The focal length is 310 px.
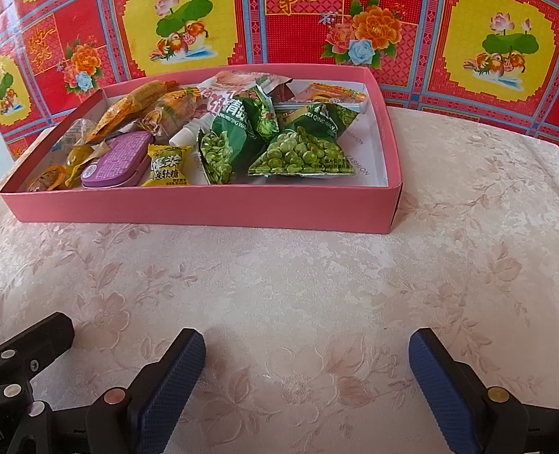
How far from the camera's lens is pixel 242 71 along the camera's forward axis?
0.241 metres

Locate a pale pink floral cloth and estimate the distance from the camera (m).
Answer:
(483,240), 0.145 m

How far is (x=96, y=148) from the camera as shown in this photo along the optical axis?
200 mm

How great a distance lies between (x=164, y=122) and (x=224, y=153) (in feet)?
0.223

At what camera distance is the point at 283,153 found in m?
0.164

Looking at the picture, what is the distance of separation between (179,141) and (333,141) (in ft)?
0.352

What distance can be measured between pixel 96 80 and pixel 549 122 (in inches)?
19.59

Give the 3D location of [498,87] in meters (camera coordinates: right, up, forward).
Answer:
(0.203, 0.140, 0.216)

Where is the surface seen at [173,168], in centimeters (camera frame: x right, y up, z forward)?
(-6.3, 3.6, 17.4)

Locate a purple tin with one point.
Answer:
[116, 160]

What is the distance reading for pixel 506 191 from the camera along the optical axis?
0.170 m

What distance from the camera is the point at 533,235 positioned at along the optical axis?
0.468ft

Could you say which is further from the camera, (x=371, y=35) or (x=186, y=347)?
(x=371, y=35)

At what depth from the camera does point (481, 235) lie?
0.147m

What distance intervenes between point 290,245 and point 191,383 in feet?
0.269

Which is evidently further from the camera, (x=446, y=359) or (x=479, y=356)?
(x=479, y=356)

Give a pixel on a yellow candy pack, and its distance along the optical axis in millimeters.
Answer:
(166, 165), 174 millimeters

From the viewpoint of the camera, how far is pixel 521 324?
0.356 feet

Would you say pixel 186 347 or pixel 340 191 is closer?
pixel 186 347

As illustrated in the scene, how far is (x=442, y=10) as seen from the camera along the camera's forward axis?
181 mm

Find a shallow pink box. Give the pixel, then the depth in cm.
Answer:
(208, 210), 15.3 cm
